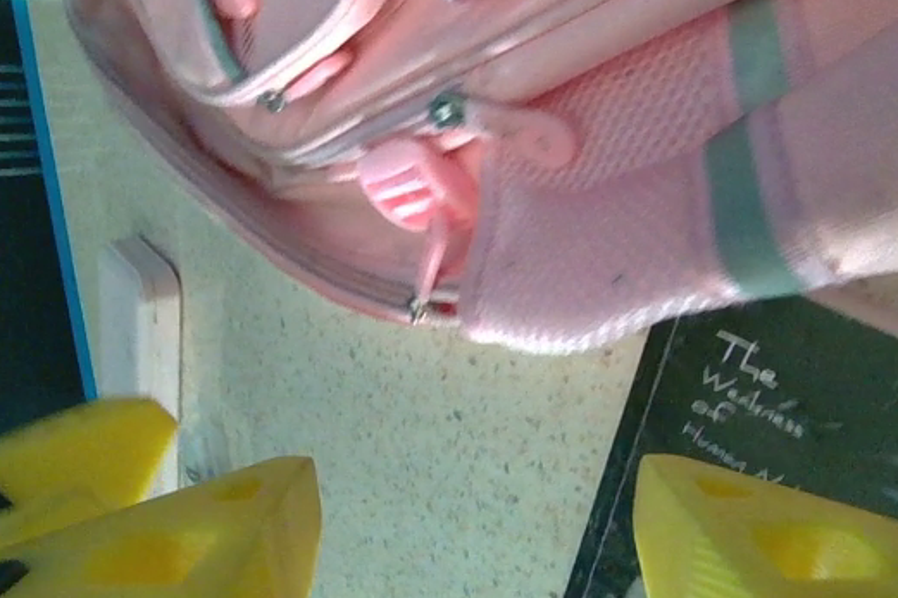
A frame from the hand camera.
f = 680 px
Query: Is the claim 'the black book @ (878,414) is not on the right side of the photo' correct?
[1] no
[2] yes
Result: [1]
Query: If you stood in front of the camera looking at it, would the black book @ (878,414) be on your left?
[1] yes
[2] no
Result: [1]
